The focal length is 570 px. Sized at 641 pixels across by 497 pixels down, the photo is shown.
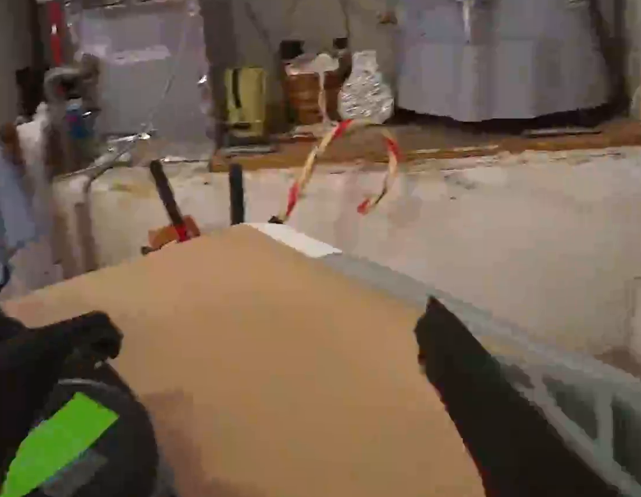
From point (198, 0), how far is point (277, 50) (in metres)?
0.495

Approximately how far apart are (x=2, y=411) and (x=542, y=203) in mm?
1433

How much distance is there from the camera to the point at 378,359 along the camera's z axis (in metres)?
0.342

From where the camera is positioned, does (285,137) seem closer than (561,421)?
No

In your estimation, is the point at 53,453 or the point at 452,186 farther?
the point at 452,186

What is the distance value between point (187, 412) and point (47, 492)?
15.0 centimetres

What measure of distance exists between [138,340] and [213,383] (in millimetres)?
72

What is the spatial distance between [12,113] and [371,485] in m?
1.629

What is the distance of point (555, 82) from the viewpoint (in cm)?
139.8

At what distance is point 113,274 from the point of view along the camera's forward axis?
44.7 cm

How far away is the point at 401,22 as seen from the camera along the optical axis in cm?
150.4

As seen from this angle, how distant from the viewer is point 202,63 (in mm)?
1406

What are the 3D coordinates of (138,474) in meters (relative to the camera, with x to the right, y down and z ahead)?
(-0.054, 0.069, 0.166)

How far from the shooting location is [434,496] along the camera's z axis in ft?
0.825

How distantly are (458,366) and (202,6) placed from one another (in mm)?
1470

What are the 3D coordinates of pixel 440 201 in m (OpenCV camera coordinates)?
(0.287, -0.109, 1.362)

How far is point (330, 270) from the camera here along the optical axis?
44.5cm

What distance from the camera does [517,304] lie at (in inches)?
58.92

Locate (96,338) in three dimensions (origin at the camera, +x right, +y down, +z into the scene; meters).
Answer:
(-0.101, 0.043, 0.251)

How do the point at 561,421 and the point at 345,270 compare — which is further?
the point at 345,270

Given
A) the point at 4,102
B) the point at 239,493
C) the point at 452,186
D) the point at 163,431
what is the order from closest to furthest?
the point at 239,493 < the point at 163,431 < the point at 452,186 < the point at 4,102

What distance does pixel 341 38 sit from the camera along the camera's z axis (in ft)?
5.629

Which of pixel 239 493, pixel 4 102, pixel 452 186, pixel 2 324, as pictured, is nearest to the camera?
pixel 2 324
